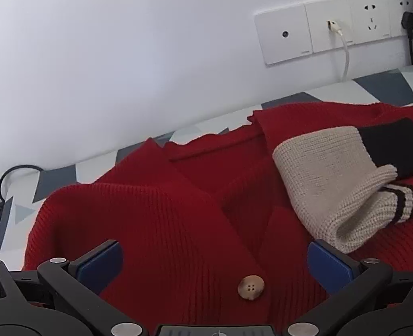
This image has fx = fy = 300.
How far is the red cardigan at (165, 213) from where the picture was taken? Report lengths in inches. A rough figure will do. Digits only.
12
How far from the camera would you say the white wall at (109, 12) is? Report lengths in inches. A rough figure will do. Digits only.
15
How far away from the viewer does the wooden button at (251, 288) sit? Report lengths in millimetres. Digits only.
232
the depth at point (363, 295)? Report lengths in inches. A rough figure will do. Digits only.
3
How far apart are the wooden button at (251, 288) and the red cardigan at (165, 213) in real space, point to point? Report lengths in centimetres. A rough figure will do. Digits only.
12
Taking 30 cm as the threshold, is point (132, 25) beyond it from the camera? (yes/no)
Yes.
